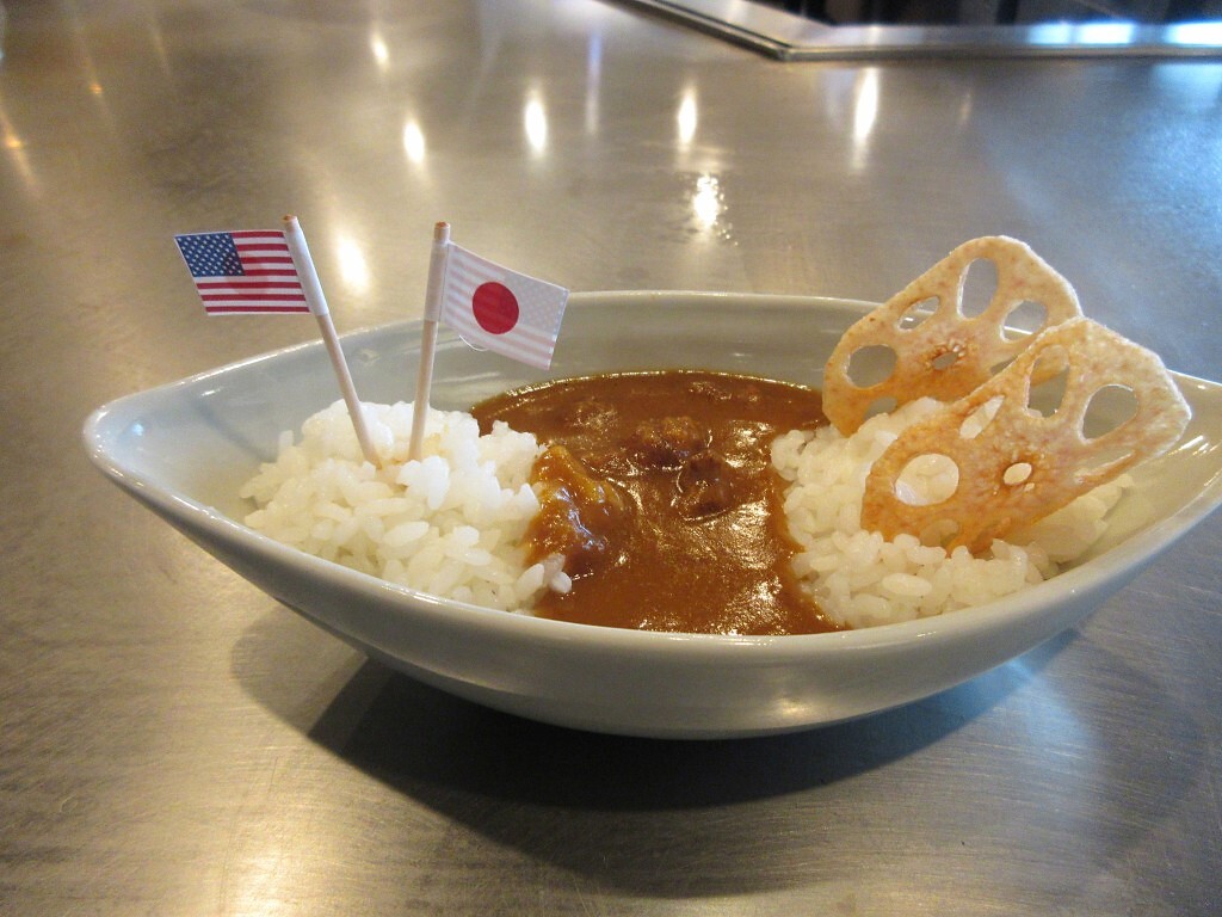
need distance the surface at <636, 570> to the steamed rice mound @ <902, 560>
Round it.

Around 6 cm.

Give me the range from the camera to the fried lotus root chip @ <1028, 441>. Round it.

The fried lotus root chip @ <1028, 441> sits about 25 cm away.

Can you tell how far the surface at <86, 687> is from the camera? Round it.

The surface at <86, 687> sits about 27 cm away.

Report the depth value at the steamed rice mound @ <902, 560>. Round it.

Looks like 26 cm.

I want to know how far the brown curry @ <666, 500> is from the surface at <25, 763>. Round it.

Roughly 17 cm.

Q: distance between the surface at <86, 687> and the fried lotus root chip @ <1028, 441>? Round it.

They're about 23 cm apart.

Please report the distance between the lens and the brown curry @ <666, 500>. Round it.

Close to 30 cm.

